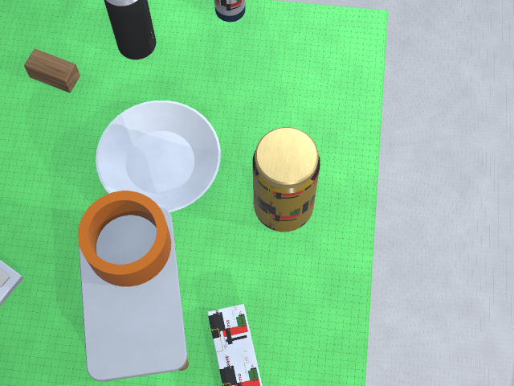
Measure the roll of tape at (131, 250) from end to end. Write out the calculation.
True span ≈ 10.8 cm
Edges: (104, 195), (146, 281)
Apparent span = sqrt((146 - 104)^2 + (281 - 195)^2) = 96 px
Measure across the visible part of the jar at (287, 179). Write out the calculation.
True span ≈ 7.2 cm
Edges: (253, 179), (317, 179)
Apparent span = 317 - 253 = 64 px
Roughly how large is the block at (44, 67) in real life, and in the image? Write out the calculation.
True span ≈ 6.8 cm
Edges: (27, 61), (77, 80)
Apparent span = sqrt((77 - 27)^2 + (80 - 61)^2) = 53 px
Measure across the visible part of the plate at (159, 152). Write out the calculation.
True span ≈ 15.7 cm
Edges: (102, 135), (217, 170)
Apparent span = sqrt((217 - 102)^2 + (170 - 135)^2) = 120 px
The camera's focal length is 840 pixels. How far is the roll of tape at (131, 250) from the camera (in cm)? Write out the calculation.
Distance = focal length * true span / apparent span = 840 * 10.8 / 96 = 94.5 cm
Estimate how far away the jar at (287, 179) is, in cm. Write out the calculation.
Distance = focal length * true span / apparent span = 840 * 7.2 / 64 = 94.5 cm
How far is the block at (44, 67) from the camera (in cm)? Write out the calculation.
Distance = focal length * true span / apparent span = 840 * 6.8 / 53 = 107.8 cm
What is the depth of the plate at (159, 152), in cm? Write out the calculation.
Distance = focal length * true span / apparent span = 840 * 15.7 / 120 = 109.9 cm
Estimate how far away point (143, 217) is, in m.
0.99
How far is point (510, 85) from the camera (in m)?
2.06
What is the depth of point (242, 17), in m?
1.18
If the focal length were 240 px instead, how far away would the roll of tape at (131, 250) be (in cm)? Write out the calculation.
Distance = focal length * true span / apparent span = 240 * 10.8 / 96 = 27.0 cm
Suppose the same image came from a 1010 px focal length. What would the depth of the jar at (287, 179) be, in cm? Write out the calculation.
Distance = focal length * true span / apparent span = 1010 * 7.2 / 64 = 113.6 cm
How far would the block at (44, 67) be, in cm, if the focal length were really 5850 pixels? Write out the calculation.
Distance = focal length * true span / apparent span = 5850 * 6.8 / 53 = 750.6 cm
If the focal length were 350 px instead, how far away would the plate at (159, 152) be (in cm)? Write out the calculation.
Distance = focal length * true span / apparent span = 350 * 15.7 / 120 = 45.8 cm
